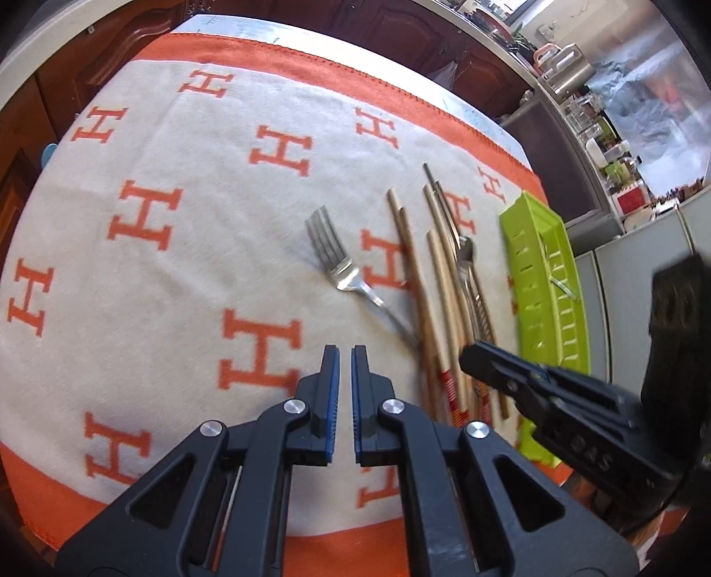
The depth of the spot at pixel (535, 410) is eight centimetres.
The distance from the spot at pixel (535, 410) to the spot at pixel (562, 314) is twenty-eight centimetres.
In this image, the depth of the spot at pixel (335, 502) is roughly thirteen centimetres.
